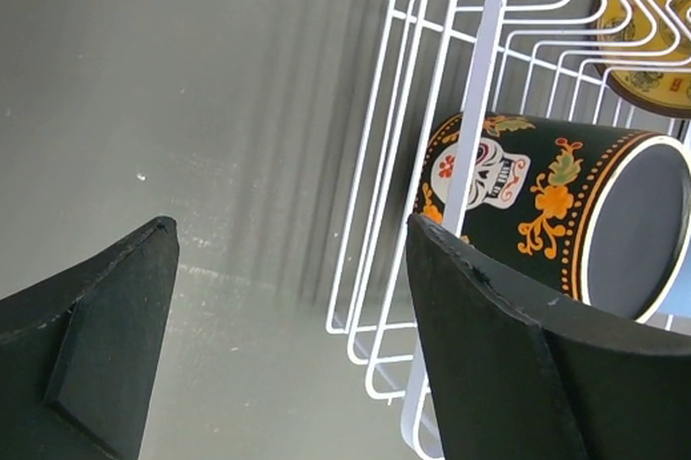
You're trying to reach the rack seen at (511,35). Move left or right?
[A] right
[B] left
A

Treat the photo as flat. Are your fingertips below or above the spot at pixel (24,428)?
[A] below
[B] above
B

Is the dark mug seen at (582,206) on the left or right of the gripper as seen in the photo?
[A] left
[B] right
B

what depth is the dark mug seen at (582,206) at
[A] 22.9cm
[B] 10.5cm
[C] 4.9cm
A

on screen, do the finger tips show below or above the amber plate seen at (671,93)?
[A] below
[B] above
A

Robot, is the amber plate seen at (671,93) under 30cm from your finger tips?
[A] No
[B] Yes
A

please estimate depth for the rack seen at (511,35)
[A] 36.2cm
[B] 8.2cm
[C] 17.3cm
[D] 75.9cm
A

